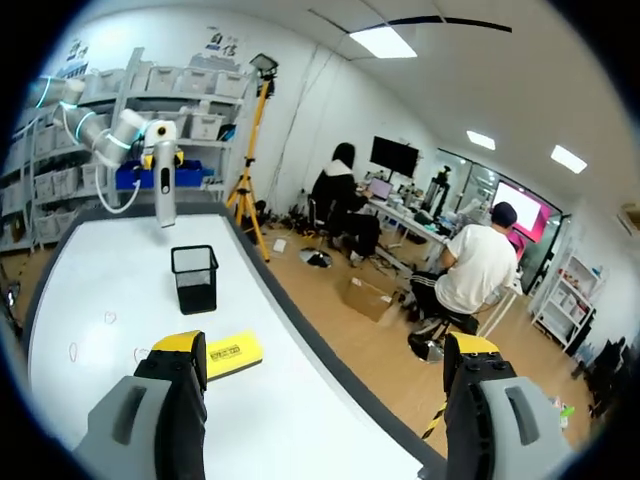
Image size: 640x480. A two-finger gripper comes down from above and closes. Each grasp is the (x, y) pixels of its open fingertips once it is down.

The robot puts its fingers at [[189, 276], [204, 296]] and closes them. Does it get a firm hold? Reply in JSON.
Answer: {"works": true}

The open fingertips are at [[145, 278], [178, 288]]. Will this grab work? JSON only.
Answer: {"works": false, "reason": "finger_hits_object"}

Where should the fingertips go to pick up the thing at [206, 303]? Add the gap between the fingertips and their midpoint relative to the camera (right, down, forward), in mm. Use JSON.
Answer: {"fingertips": [[169, 276], [218, 270]], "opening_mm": 90, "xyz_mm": [-219, 48, 302]}

